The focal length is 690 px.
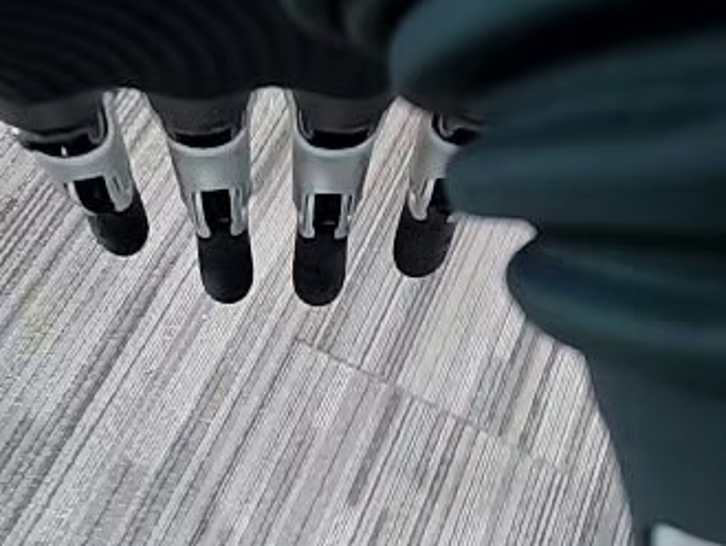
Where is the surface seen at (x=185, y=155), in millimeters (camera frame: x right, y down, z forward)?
(-37, -24, 147)

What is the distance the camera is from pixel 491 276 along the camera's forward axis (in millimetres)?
724

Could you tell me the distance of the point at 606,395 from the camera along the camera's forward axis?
67mm

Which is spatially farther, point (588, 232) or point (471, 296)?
point (471, 296)

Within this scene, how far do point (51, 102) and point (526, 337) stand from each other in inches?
25.36

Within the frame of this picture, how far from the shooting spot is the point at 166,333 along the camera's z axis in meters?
0.61

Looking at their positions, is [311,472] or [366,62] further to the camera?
[311,472]

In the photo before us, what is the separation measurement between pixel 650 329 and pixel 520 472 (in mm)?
614

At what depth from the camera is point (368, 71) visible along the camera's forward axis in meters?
0.10

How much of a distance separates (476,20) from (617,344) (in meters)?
0.03

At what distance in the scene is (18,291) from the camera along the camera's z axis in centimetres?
59.2

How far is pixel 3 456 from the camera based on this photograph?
1.714 ft

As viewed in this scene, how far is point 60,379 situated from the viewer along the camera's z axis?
1.851 ft

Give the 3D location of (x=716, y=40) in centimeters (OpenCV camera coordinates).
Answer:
(2.3, -1.5, 5.2)

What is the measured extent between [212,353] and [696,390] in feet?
1.90

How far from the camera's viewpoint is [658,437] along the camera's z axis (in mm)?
65

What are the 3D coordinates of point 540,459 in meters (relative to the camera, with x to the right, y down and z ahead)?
(0.166, 0.175, 0.645)

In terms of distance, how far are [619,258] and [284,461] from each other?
1.811 feet

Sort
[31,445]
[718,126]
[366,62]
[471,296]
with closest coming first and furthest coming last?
[718,126] → [366,62] → [31,445] → [471,296]

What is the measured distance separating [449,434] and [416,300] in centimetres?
13.7

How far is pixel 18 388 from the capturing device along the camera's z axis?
0.55 meters

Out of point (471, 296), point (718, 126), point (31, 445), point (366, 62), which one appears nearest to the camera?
point (718, 126)
